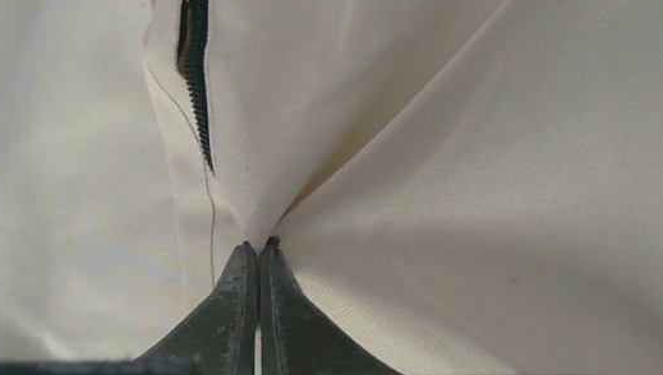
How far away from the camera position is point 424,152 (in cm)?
17.6

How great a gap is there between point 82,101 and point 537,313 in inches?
7.37

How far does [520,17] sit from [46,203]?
200mm

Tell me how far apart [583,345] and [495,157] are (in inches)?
2.54

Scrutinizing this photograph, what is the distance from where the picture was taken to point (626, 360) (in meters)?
0.177

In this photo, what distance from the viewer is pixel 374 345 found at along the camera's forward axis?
0.605 ft

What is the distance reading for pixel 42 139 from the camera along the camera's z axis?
22.4 centimetres

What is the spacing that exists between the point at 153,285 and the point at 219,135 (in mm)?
83

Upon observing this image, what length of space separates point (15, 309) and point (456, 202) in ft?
0.720

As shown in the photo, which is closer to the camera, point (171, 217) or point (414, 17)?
point (414, 17)

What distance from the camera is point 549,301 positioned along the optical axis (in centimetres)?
17.7

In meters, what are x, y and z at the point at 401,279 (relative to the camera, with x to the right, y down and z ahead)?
(0.022, 0.030, 0.185)

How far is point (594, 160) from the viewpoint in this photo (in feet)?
0.543

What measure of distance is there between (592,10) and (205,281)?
0.523 ft

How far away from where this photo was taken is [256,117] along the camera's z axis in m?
0.179

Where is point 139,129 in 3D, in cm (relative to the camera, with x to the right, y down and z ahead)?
(-7.8, -2.4, 21.5)

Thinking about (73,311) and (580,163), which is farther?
(73,311)

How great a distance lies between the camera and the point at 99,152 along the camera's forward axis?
0.221 meters

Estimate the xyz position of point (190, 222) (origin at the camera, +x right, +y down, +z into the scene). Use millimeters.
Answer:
(-56, 14, 212)

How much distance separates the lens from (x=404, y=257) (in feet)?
0.602
